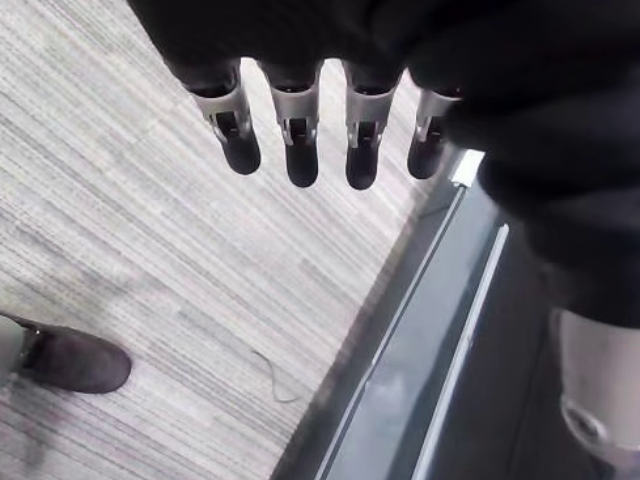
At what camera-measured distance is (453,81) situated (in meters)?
0.06

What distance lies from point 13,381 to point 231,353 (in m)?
0.25

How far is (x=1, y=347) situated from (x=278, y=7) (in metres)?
0.43

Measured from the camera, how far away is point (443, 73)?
63mm

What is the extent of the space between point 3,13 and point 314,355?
25.10 inches

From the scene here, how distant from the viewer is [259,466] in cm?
57.6

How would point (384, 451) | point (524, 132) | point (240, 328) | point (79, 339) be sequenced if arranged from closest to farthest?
point (524, 132) < point (79, 339) < point (384, 451) < point (240, 328)

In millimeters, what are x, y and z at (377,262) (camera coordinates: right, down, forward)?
(116, 44, 786)

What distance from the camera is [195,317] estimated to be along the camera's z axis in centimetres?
59.1

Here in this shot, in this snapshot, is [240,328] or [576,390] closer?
[576,390]

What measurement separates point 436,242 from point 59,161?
569mm

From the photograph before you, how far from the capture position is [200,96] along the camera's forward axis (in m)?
0.12

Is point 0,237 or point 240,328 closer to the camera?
point 0,237

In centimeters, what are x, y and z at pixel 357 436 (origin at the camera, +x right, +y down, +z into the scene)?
(5.1, 25.9, 50.6)

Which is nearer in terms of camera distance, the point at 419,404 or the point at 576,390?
the point at 576,390

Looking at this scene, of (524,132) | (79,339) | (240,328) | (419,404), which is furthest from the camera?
(240,328)

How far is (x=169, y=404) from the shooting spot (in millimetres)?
544

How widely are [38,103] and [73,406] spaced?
0.39 meters

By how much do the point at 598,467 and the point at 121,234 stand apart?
59.8cm

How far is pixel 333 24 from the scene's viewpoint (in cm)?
7.3

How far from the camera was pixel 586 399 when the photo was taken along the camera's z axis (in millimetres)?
72

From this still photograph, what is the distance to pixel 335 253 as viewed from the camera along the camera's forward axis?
2.431 ft

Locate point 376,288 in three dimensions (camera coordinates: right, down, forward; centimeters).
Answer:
(11.2, 9.5, 76.9)
